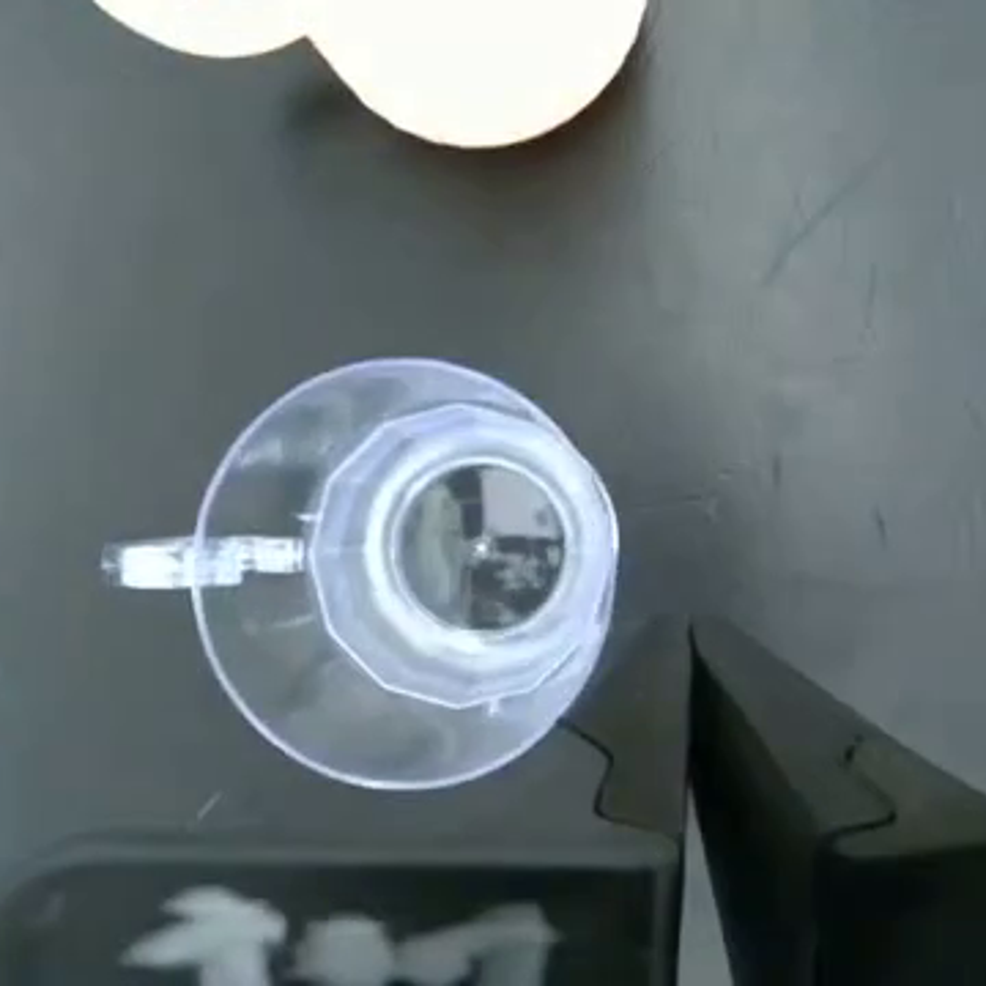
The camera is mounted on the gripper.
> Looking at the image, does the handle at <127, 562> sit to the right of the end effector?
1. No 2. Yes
1. No
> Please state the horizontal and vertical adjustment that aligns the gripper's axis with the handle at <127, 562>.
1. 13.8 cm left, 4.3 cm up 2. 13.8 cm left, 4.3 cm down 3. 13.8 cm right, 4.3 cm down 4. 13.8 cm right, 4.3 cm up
2. 13.8 cm left, 4.3 cm down
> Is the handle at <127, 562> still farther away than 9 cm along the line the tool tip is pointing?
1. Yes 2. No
1. Yes
